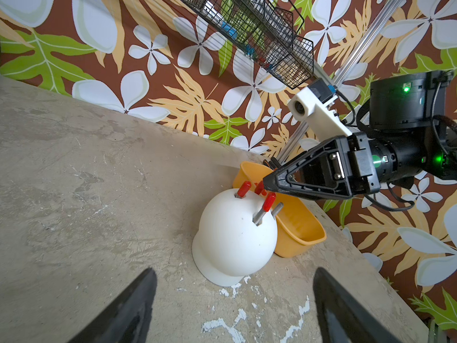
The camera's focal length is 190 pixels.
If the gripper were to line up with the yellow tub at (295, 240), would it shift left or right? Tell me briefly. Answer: Going by the photo, right.
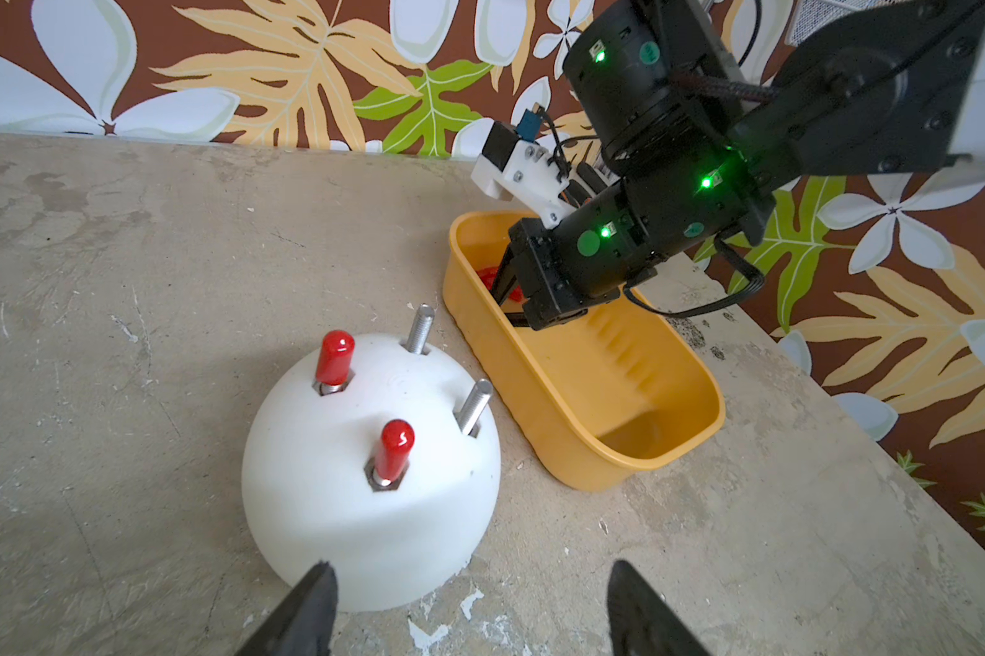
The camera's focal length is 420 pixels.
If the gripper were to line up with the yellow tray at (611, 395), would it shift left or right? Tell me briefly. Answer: Going by the photo, right.
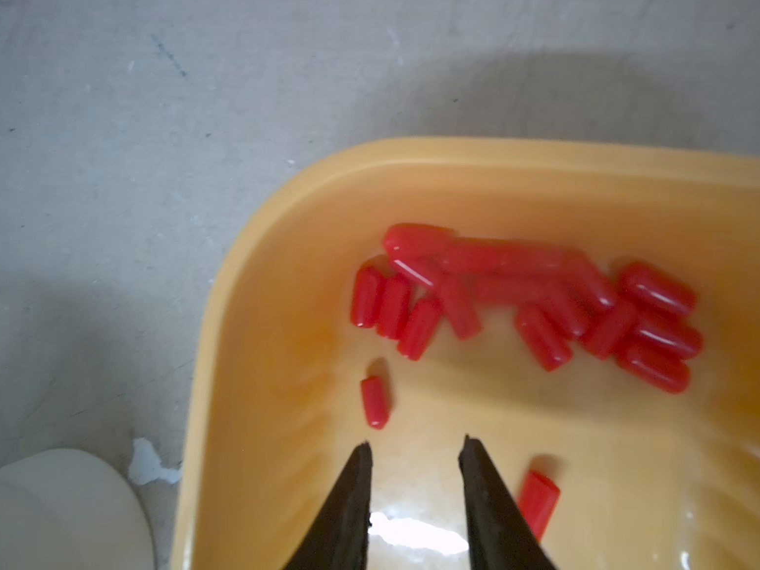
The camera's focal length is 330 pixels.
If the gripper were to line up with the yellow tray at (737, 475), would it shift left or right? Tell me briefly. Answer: Going by the photo, right.
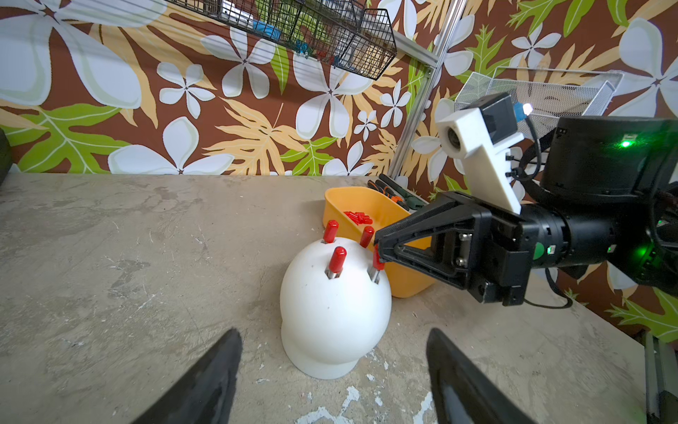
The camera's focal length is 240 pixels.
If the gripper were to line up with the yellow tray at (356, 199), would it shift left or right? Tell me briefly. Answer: Going by the photo, right.
